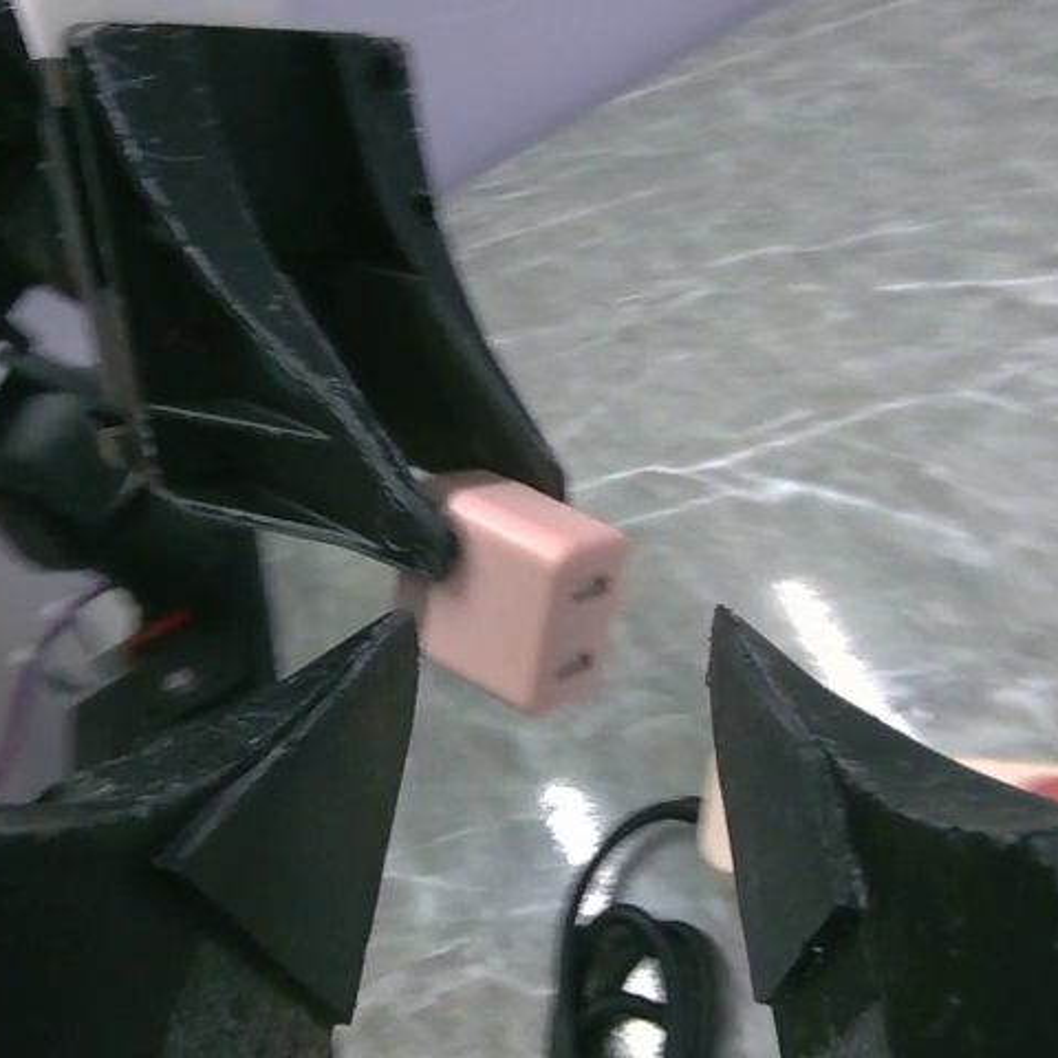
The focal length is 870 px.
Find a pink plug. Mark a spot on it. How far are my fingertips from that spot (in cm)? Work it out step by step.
Where the fingertips would meet: pixel (558, 632), depth ≈ 14.9 cm
Pink plug: pixel (516, 622), depth ≈ 17.4 cm
Ahead = object depth − fingertip depth = 17.4 − 14.9 = 2.5 cm
Right of the fingertips ≈ -0.9 cm
Down from the fingertips ≈ 0.1 cm
Distance = √(ahead² + right² + down²) = √(2.5² + (-0.9)² + 0.1²) = 2.7 cm
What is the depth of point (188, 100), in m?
0.171
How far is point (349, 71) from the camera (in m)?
0.194
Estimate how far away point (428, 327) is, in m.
0.196
